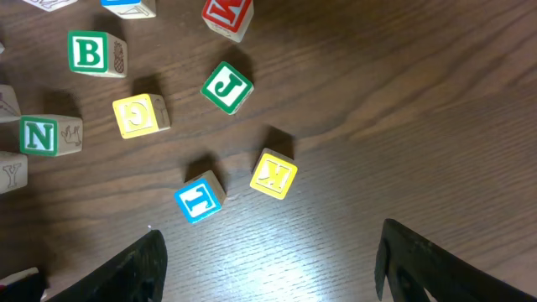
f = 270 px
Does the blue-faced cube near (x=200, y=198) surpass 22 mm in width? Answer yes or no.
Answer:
Yes
